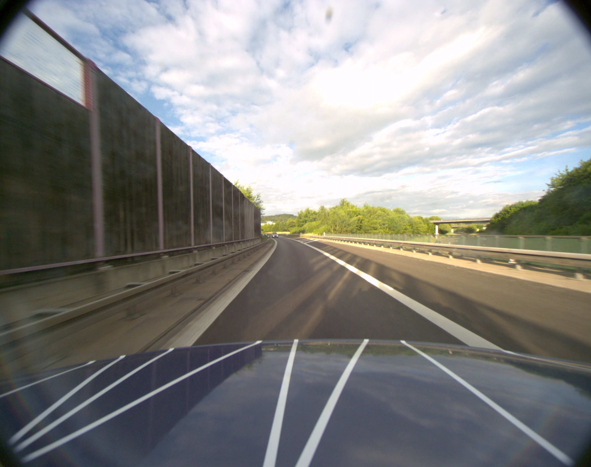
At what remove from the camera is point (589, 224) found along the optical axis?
2939 cm

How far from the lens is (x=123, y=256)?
16.0ft

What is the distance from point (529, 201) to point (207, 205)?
93.3 meters

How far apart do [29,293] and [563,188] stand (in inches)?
2552

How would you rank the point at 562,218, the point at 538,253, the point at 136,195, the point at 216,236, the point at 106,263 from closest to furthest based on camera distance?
the point at 106,263
the point at 136,195
the point at 538,253
the point at 216,236
the point at 562,218

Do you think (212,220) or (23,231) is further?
(212,220)

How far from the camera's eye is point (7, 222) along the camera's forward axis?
291 centimetres

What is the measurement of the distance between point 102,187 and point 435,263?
433 inches

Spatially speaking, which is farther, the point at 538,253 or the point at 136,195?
the point at 538,253

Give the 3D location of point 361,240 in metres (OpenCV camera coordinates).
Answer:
(6.00, 0.40, 19.21)

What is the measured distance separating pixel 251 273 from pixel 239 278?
0.93 m

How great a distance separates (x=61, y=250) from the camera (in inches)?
142

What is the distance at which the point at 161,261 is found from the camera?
6190 mm

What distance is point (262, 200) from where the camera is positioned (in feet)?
159

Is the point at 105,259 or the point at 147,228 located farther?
the point at 147,228

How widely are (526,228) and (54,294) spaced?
66.8 meters

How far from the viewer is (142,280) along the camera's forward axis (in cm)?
531

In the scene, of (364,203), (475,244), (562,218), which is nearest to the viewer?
(475,244)

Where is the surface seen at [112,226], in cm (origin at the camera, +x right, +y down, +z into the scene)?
(-407, -20, 458)

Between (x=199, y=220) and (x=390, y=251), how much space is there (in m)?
11.3

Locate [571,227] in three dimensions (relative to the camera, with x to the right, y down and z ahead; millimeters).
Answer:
(40578, -1227, 30689)

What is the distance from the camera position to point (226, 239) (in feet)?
41.6

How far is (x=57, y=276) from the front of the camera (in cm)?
343
